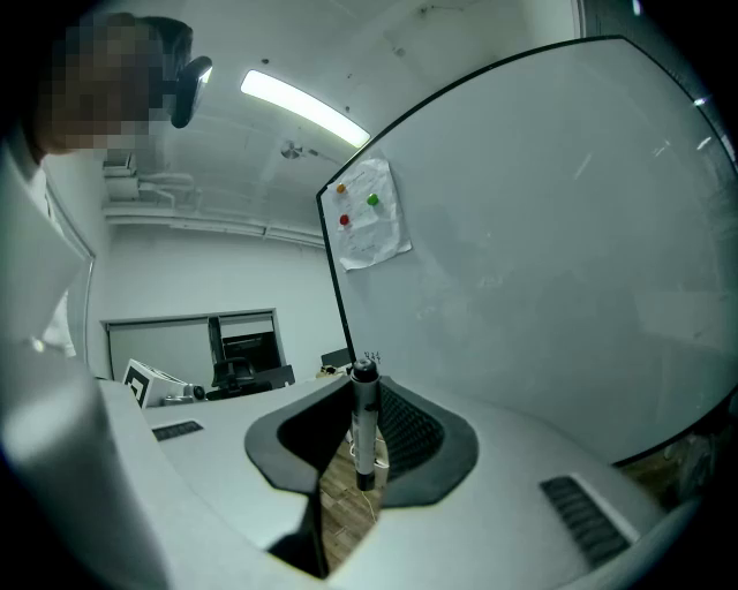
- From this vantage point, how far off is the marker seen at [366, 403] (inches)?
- 3.9in
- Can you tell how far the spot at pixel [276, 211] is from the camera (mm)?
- 2619mm
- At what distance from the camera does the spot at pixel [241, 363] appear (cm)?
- 109.5cm
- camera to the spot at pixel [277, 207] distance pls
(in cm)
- 258.1cm
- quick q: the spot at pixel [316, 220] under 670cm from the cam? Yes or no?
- Yes
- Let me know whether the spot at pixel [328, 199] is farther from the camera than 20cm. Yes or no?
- Yes
